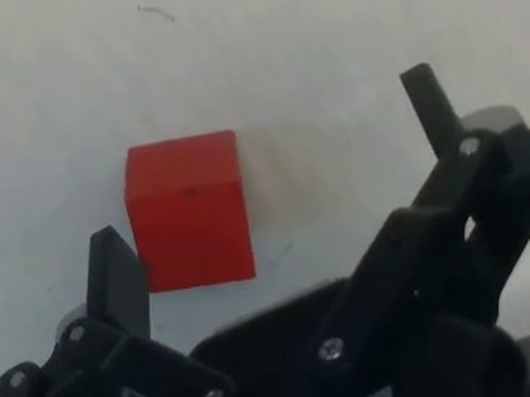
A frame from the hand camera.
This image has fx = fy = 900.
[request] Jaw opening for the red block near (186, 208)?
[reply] 49 millimeters
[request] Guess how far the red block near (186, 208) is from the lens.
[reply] 373 millimeters
